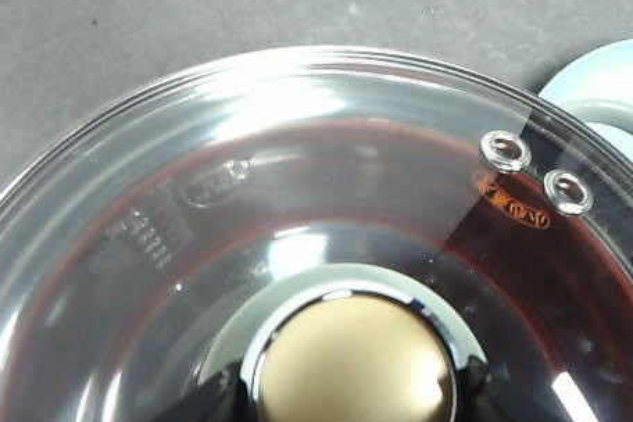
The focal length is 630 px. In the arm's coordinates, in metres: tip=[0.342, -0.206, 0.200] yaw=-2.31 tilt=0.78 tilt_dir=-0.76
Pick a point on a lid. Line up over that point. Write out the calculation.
Lid: pixel (265, 201)
Where the gripper would land: (354, 379)
Offset right in the image ≈ -0.027 m
Offset up in the image ≈ 0.067 m
Image right, in the arm's axes = (cos(yaw), sin(yaw)) = (cos(-2.31), sin(-2.31)) = (-0.674, -0.739)
Image up, in the arm's axes = (-sin(yaw), cos(yaw)) = (0.739, -0.674)
Move = offset right × image right + offset up × image up = -0.027 × (-0.674, -0.739) + 0.067 × (0.739, -0.674) = (0.068, -0.025) m
New position = tip + move = (0.342, -0.206) + (0.068, -0.025) = (0.410, -0.231) m
Length of the move = √(0.068² + (-0.025)²) = 0.072 m
Lined up to begin with (within 0.02 m)? 0.072 ≥ 0.02, so no
